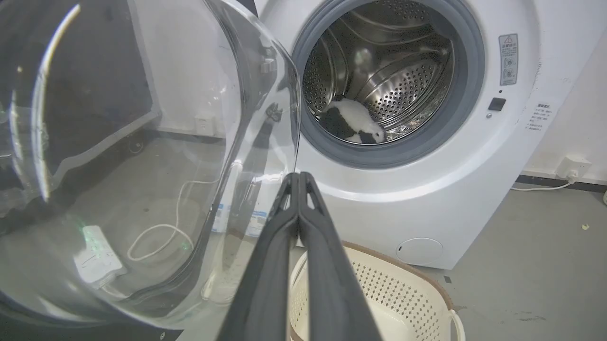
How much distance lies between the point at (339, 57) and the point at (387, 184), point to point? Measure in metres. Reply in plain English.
The distance from the point at (339, 57) to the point at (387, 184) is 0.440 m.
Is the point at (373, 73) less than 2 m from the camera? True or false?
true
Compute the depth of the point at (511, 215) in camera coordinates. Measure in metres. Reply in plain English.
Measured from the camera, the point at (511, 215) is 0.852 m away.
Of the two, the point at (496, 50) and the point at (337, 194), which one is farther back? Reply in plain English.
Checking the point at (496, 50) against the point at (337, 194), the farther from the camera turns out to be the point at (337, 194).
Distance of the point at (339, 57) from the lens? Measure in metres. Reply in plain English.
From the lens, the point at (339, 57) is about 0.727 m away.
